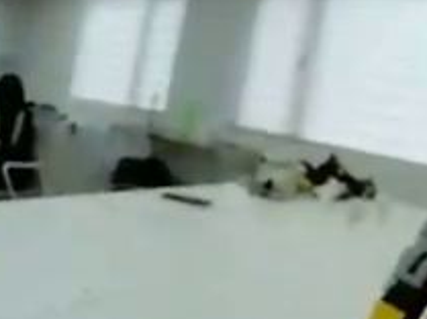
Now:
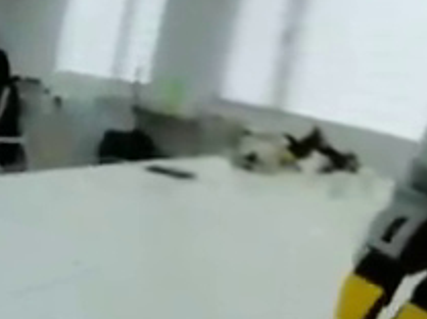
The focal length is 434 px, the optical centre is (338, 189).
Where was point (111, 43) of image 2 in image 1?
[126, 70]
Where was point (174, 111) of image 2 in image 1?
[190, 138]
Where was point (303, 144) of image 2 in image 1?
[320, 171]
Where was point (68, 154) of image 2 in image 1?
[83, 180]
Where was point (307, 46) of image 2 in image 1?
[322, 72]
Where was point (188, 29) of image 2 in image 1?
[204, 56]
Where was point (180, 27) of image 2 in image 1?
[195, 54]
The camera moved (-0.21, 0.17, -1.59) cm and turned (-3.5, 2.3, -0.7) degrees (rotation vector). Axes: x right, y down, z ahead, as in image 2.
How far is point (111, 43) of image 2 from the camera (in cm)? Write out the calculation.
Same point in image 1: (126, 70)
Lens distortion: too large to triangulate
Estimated depth ≈ 315.9 cm
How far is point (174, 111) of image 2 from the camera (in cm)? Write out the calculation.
Same point in image 1: (190, 138)
Lens distortion: too large to triangulate
Estimated depth ≈ 251.5 cm
